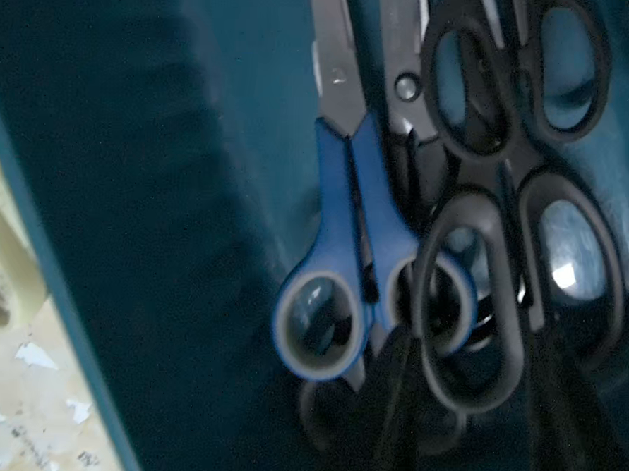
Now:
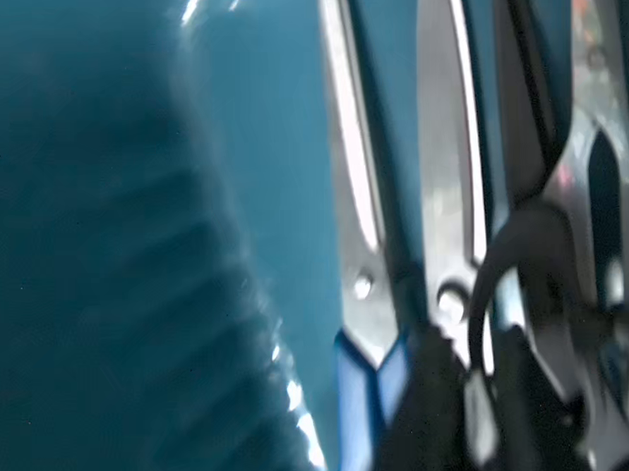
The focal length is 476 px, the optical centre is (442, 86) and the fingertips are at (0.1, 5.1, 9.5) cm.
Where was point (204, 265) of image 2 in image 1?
[189, 95]
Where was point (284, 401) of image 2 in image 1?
[257, 221]
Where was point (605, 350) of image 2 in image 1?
[515, 77]
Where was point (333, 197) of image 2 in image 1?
[312, 18]
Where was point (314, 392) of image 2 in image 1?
[283, 210]
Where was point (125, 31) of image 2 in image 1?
out of view
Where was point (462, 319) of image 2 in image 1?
[415, 96]
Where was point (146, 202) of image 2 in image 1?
[142, 29]
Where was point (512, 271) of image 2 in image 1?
[449, 34]
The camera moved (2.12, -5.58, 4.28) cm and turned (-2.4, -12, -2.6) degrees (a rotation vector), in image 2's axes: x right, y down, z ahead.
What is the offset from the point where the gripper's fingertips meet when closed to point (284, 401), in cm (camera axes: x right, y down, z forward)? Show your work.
Same point in image 1: (257, 221)
Lens distortion: small
Corrected for the turn = (257, 221) rotated by (2.4, 12, 2.6) degrees = (361, 187)
Disparity in y = 187 - 401 = -214 px
Pixels from centre = 187 - 86 = 101 px
Depth = (focal length * move down - pixels from centre * move ahead) / disparity = (476 * (-5.58) - 101 * 4.28) / (-214) = (-2656.08 - 432.28) / (-214) = -3088.36 / (-214) = 14.4 cm
Right of the camera ~ -4.8 cm
Down from the camera ~ 8.9 cm
From the fingertips = (right, down, depth) - fingertips = (-4.8, 8.9, 14.4) - (0.1, 5.1, 9.5) = (-4.9, 3.8, 4.9) cm
Would closing now pinch that exact spot? no
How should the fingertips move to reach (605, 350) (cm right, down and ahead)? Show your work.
Same point in image 1: (515, 77)
Lens distortion: small
Corrected for the turn = (515, 77) rotated by (2.4, 12, 2.6) degrees = (623, 62)
Disparity in y = 62 - 350 = -288 px
Pixels from centre = 62 - 86 = -24 px
Depth = (focal length * move down - pixels from centre * move ahead) / disparity = (476 * (-5.58) - (-24) * 4.28) / (-288) = (-2656.08 - (-102.72)) / (-288) = -2553.36 / (-288) = 8.9 cm
Right of the camera ~ 3.0 cm
Down from the camera ~ 4.6 cm
From the fingertips = (right, down, depth) - fingertips = (3.0, 4.6, 8.9) - (0.1, 5.1, 9.5) = (2.9, -0.5, -0.6) cm
Would closing now pinch that exact spot? maybe
